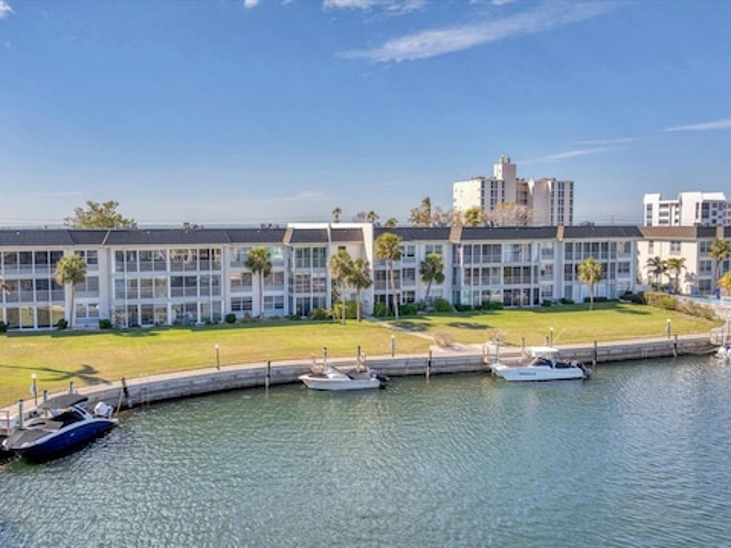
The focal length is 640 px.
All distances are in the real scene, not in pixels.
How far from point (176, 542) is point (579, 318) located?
48.2 metres

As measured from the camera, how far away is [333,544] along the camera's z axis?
70.9 ft

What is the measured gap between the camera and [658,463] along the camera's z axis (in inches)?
1149

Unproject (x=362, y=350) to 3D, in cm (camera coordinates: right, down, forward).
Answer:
(-24, 559, 4705)

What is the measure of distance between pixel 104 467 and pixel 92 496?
300 centimetres

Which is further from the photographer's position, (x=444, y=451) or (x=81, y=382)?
(x=81, y=382)

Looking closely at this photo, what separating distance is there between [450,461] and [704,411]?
17228 mm

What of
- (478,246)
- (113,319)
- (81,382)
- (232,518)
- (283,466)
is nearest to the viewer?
(232,518)

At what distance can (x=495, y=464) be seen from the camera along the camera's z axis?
28848 mm

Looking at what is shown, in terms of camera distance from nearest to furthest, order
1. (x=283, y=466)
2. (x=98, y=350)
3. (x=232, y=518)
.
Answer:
(x=232, y=518), (x=283, y=466), (x=98, y=350)

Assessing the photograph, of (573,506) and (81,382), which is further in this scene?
(81,382)

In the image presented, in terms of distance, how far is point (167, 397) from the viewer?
3671 cm

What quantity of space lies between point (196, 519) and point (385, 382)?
20107 mm

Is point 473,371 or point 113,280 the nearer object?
point 473,371

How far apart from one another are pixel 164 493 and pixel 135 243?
3466cm

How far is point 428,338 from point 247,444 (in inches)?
929

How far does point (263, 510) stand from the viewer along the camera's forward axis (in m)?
23.9

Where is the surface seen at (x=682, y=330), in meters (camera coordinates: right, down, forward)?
(27.19, 4.85, 56.63)

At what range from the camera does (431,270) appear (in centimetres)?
6316

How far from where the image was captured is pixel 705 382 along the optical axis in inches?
1722

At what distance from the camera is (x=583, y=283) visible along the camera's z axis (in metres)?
71.8

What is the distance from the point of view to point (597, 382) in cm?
4350

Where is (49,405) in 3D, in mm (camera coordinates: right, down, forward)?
(-15464, 6432, 30713)
